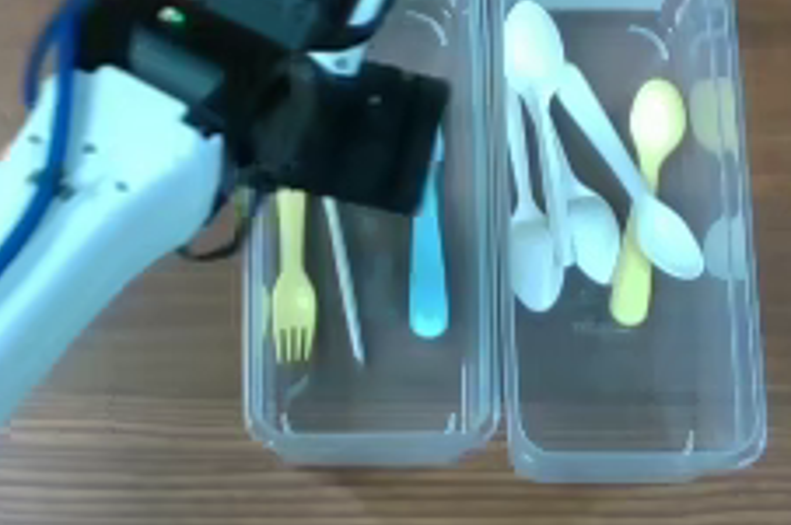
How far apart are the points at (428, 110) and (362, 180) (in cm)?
5.1
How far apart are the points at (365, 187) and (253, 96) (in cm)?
16.4
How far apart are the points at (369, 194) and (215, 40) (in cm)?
18.5
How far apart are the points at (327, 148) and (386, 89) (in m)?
0.038
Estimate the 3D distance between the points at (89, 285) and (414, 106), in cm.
27.1
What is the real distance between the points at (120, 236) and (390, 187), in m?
0.244
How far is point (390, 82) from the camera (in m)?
0.729
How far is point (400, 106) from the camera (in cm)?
75.6
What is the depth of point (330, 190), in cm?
73.6
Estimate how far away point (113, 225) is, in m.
0.520
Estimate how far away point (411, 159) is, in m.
0.749
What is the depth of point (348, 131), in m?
0.734
